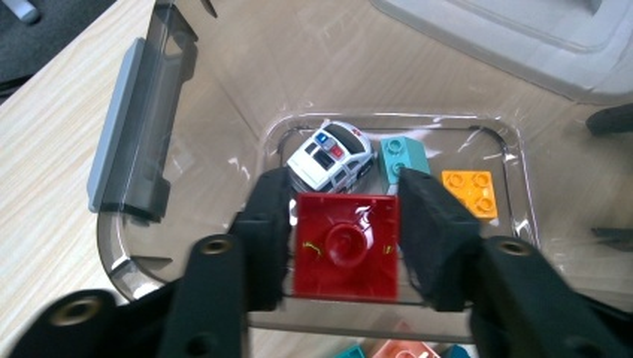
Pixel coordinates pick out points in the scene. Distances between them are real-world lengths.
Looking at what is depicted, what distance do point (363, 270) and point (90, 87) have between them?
0.327 meters

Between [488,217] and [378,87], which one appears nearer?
[488,217]

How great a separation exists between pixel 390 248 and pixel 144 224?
9.2cm

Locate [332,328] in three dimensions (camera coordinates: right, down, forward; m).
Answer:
(0.005, 0.044, 0.094)

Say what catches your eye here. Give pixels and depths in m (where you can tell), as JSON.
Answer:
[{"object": "teal brick", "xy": [403, 157], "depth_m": 0.210}, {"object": "red brick", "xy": [344, 246], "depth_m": 0.095}, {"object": "orange brick", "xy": [469, 193], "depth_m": 0.208}, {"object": "white toy police car", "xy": [333, 157], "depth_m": 0.207}, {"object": "open clear bin", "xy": [160, 170]}]

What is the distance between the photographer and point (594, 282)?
207mm

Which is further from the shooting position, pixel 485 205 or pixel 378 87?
pixel 378 87

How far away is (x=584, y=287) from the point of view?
0.678 ft

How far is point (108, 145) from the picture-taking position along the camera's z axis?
14.2cm

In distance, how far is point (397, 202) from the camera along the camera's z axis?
0.099m

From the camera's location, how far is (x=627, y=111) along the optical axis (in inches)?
8.35

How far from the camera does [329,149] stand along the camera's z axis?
0.682ft

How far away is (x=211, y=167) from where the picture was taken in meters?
0.184

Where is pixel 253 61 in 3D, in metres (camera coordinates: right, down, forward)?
(-0.044, -0.082, 0.225)

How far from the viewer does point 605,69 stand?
245 millimetres

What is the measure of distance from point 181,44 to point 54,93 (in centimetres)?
23.6

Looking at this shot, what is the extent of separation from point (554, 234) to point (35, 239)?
388mm
